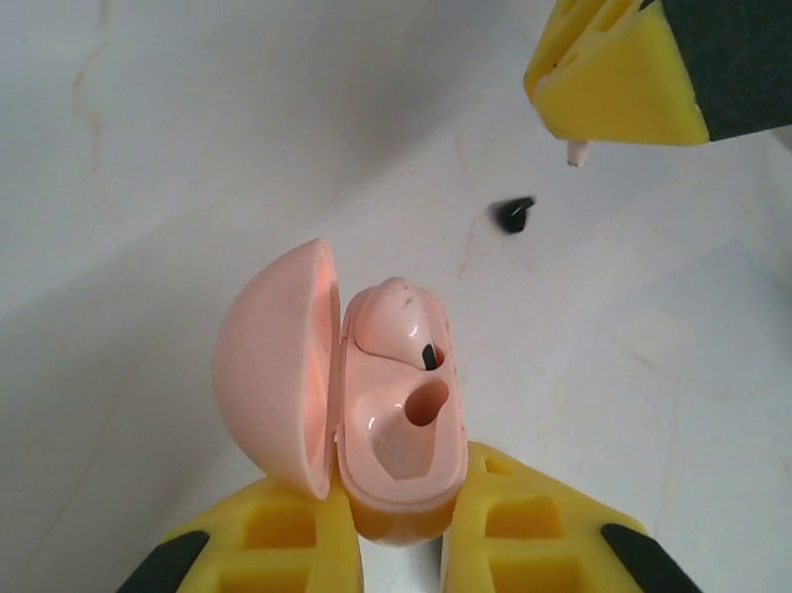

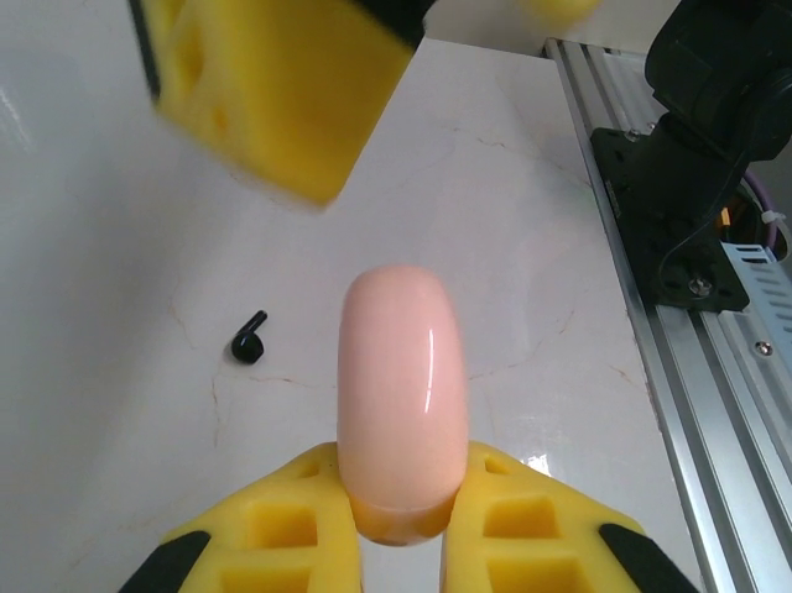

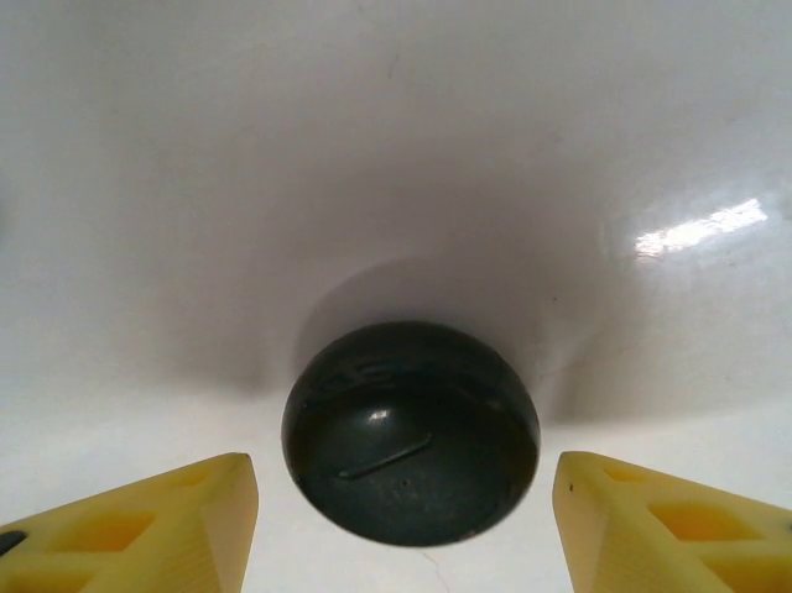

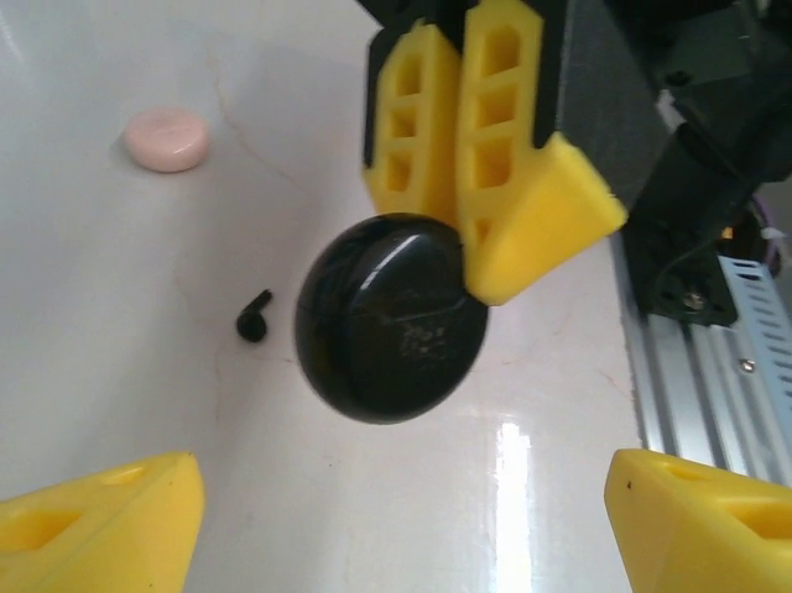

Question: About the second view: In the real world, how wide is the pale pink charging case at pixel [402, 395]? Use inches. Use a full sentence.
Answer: The width of the pale pink charging case at pixel [402, 395] is 0.7 inches.

